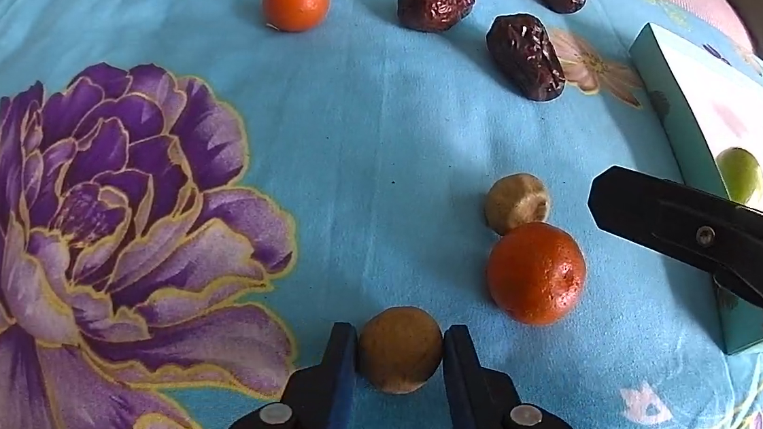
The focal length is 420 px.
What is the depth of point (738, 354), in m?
0.154
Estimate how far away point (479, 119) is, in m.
0.187
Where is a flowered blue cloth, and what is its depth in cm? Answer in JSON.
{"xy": [122, 202], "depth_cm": 13.1}
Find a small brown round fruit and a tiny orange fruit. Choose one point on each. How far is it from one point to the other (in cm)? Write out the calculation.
Small brown round fruit: pixel (401, 340), depth ≈ 11.3 cm
Tiny orange fruit: pixel (537, 266), depth ≈ 12.8 cm
Difference across the image ≈ 4.7 cm
Depth difference = 12.8 − 11.3 = 1.5 cm
Total distance = √(difference across the image² + depth difference²) = √(4.7² + 1.5²) = 4.9 cm
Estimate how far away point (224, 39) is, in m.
0.184
